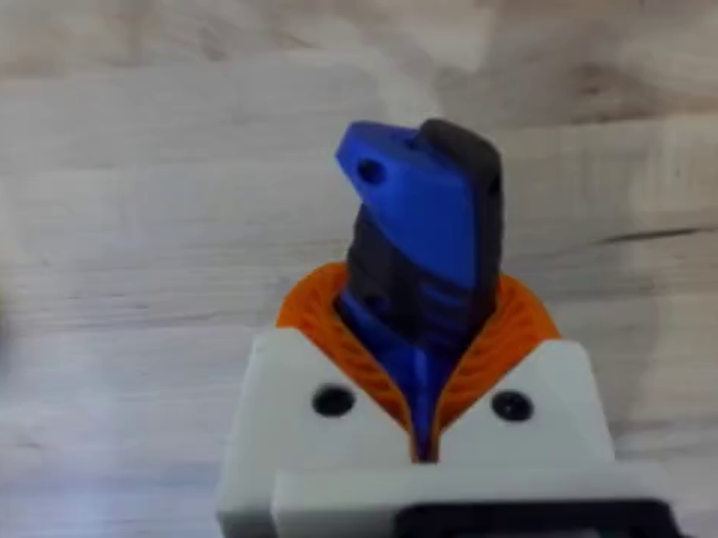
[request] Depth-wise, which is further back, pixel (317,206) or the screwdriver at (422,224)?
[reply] pixel (317,206)
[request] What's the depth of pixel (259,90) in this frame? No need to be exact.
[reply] 27 cm
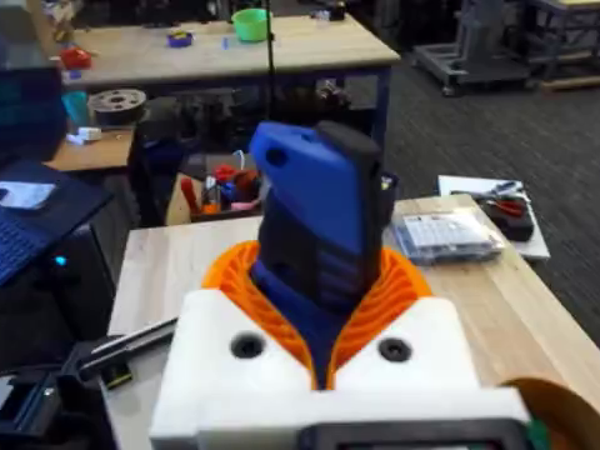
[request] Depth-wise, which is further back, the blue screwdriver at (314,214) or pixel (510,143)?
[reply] pixel (510,143)
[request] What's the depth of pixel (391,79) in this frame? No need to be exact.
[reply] 409 cm
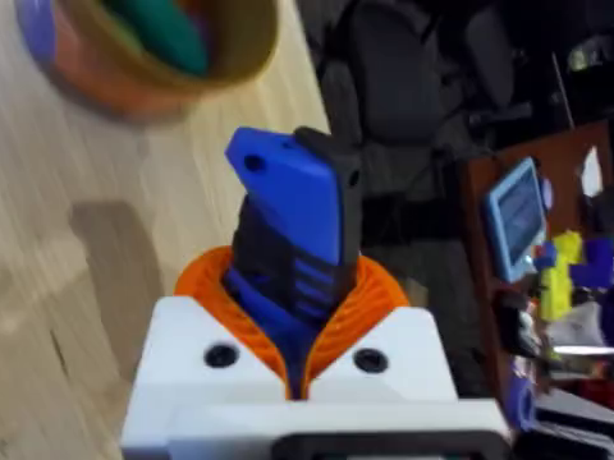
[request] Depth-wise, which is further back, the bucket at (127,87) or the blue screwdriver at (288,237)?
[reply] the bucket
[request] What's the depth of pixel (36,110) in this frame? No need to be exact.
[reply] 27 cm
